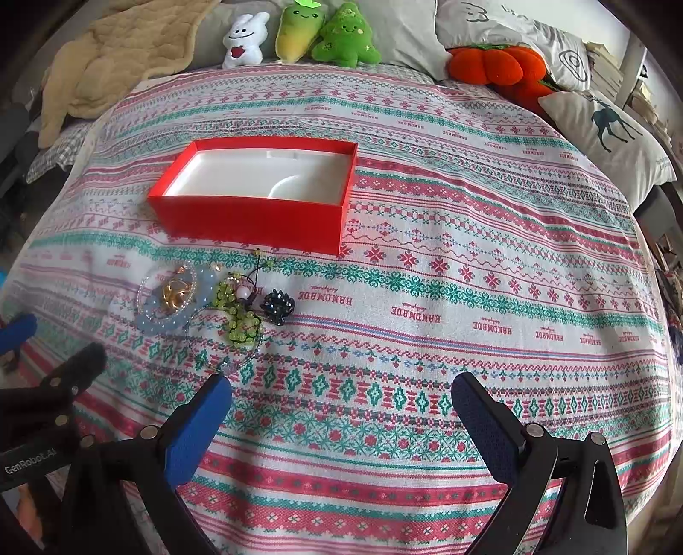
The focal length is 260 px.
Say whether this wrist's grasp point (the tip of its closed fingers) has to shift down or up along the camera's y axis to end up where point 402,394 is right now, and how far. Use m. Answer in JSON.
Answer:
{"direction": "down", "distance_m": 0.029}

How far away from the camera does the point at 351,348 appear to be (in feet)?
0.610

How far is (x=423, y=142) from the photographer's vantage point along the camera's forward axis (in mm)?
319

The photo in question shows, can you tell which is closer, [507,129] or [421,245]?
[421,245]

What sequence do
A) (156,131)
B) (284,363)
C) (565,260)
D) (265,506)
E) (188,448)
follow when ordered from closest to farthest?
(188,448) < (265,506) < (284,363) < (565,260) < (156,131)

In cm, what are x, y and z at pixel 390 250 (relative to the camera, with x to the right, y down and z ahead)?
(4.2, -4.4, 22.4)

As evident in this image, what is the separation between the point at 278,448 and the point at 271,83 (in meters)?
0.528

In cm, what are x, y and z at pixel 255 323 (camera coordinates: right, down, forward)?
(-6.5, 1.7, 18.7)

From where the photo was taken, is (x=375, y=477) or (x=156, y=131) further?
(x=156, y=131)

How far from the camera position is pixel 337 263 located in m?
0.218

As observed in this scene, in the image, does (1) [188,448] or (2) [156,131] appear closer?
(1) [188,448]

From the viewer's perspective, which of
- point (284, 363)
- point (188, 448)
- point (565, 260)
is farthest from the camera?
point (565, 260)

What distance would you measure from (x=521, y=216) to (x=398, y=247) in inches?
7.59

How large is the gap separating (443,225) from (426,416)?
0.577 feet

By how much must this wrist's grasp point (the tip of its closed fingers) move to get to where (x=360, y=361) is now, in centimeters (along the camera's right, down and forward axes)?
(1.2, 0.6, 5.2)

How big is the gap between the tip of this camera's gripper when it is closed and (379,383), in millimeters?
53

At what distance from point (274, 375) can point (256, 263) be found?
95 millimetres

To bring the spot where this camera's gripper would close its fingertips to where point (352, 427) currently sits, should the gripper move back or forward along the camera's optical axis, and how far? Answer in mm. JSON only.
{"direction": "forward", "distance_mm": 23}

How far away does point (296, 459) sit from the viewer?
0.464 ft

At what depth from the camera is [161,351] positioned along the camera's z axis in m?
0.171

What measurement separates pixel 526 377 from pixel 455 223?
6.38 inches

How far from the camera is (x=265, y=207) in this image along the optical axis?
0.180m

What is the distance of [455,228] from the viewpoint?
0.238 metres

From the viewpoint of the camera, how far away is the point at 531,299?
0.703 ft

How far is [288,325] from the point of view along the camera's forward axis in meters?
0.193

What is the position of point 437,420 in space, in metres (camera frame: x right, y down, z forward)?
(0.066, 0.084, 0.162)

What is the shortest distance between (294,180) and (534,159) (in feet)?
1.265
